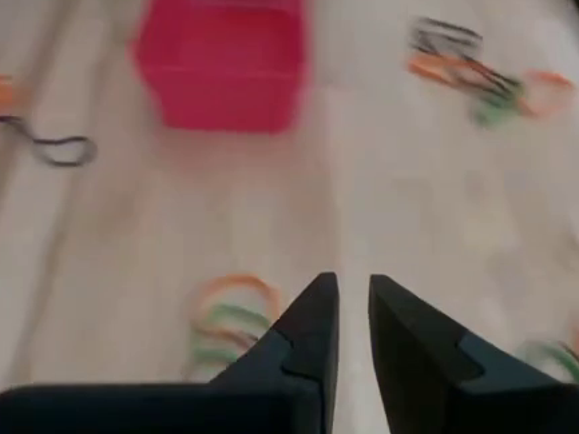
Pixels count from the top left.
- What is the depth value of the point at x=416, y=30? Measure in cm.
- Around 44.5 cm
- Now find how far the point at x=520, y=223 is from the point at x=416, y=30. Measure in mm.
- Around 238 mm
